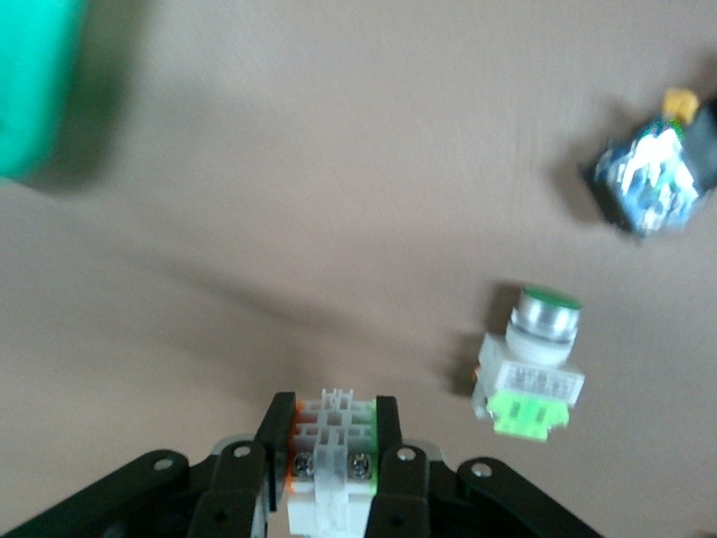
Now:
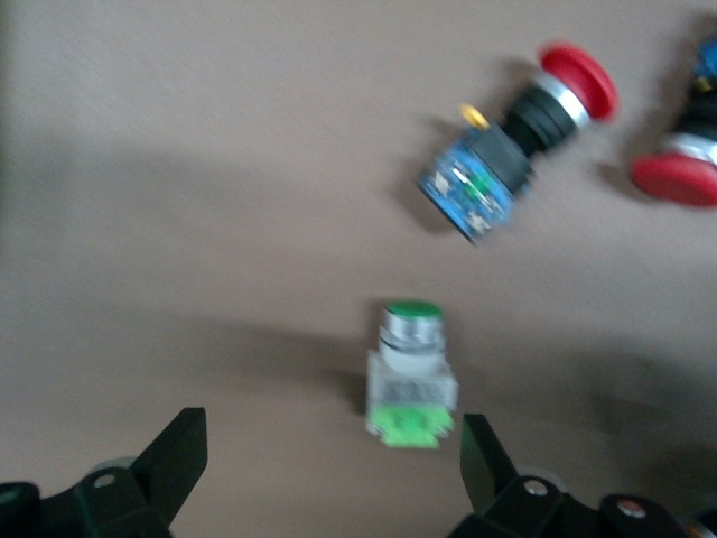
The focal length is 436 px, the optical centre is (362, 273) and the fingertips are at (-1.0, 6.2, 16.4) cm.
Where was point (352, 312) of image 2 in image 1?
[472, 291]
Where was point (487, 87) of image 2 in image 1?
[682, 75]
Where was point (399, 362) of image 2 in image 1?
[528, 350]
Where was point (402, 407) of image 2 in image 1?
[524, 397]
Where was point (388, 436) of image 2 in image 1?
[498, 423]
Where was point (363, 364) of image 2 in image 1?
[475, 346]
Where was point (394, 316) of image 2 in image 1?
[535, 302]
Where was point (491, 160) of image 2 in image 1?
[691, 152]
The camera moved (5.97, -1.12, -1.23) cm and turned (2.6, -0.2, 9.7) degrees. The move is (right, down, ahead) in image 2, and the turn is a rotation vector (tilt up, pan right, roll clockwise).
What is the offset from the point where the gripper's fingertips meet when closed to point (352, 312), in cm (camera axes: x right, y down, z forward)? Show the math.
Same point in image 1: (472, 291)
Lens distortion: small
Without the rotation = (472, 291) rotated by (-2.6, 0.2, -9.7) degrees = (477, 292)
Shift in x = 477 - 352 = 125 px
Pixels from centre = 477 - 362 = 115 px
Depth = (focal length * move right - pixels from centre * move ahead) / shift = (436 * 5.97 - 115 * (-1.23)) / 125 = (2602.92 - (-141.45)) / 125 = 2744.37 / 125 = 22.0 cm
Right of the camera = (x - centre x) * depth / focal length = (352 - 362) * 22.0 / 436 = -0.5 cm
Down from the camera = (y - centre y) * depth / focal length = (312 - 273) * 22.0 / 436 = 2.0 cm
From the fingertips = (right, down, depth) - fingertips = (-0.5, 2.0, 22.0) - (-1.0, 6.2, 16.4) = (0.5, -4.2, 5.6) cm
Between the fingers? no
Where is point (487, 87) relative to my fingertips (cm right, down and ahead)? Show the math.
Same point in image 1: (682, 75)
Lens distortion: small
Without the rotation = (682, 75) rotated by (-2.6, 0.2, -9.7) degrees = (642, 48)
Shift in x = 642 - 487 = 155 px
Pixels from centre = 642 - 362 = 280 px
Depth = (focal length * move right - pixels from centre * move ahead) / shift = (436 * 5.97 - 280 * (-1.23)) / 155 = (2602.92 - (-344.4)) / 155 = 2947.32 / 155 = 19.0 cm
Right of the camera = (x - centre x) * depth / focal length = (487 - 362) * 19.0 / 436 = 5.4 cm
Down from the camera = (y - centre y) * depth / focal length = (87 - 273) * 19.0 / 436 = -8.1 cm
From the fingertips = (right, down, depth) - fingertips = (5.4, -8.1, 19.0) - (-1.0, 6.2, 16.4) = (6.4, -14.3, 2.6) cm
Between the fingers? no
